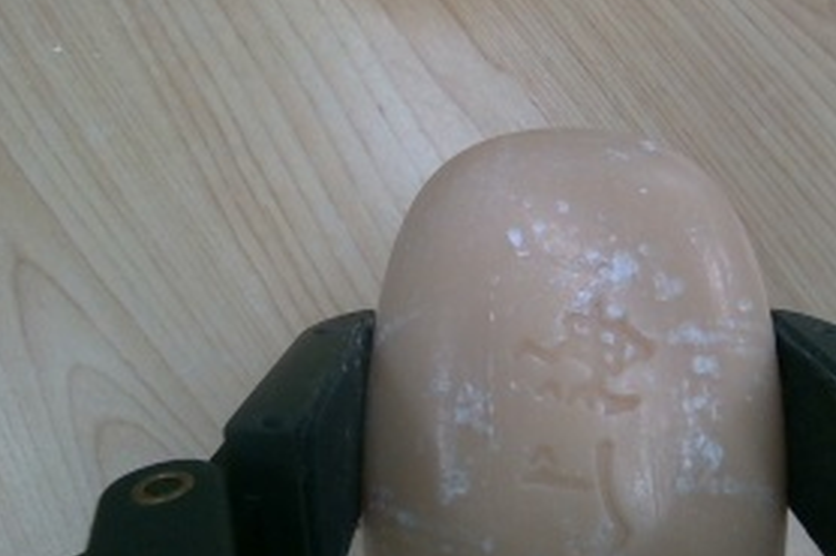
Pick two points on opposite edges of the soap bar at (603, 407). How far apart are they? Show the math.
True size: about 4.9 cm
Edge pixels: (368, 407), (780, 407)
Size in pixels = 780 - 368 = 412 px
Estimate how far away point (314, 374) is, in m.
0.074
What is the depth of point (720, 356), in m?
0.073
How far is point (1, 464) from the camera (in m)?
0.146
